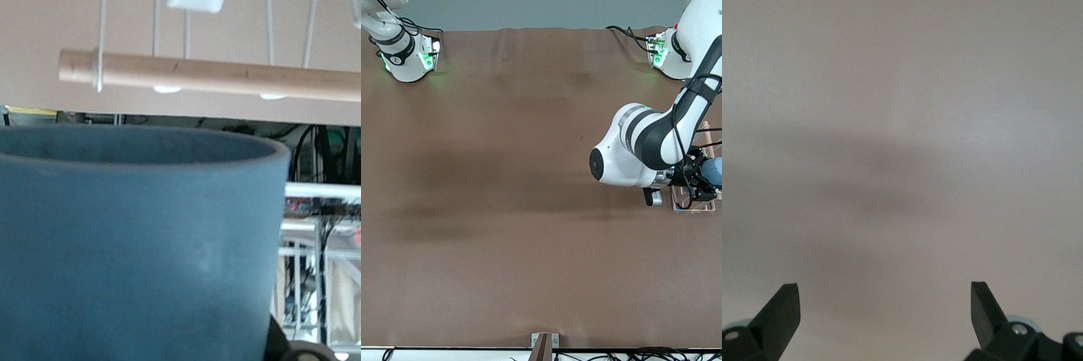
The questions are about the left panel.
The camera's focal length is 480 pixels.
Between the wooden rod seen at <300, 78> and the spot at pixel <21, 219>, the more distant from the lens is the wooden rod seen at <300, 78>.
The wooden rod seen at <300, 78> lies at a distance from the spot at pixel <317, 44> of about 0.40 m.
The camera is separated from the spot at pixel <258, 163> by 0.09 m.
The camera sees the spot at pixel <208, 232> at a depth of 0.09 m.
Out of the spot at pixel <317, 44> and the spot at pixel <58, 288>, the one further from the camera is the spot at pixel <317, 44>.
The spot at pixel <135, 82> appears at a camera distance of 0.21 m.
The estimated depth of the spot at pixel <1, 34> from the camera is 0.57 m.
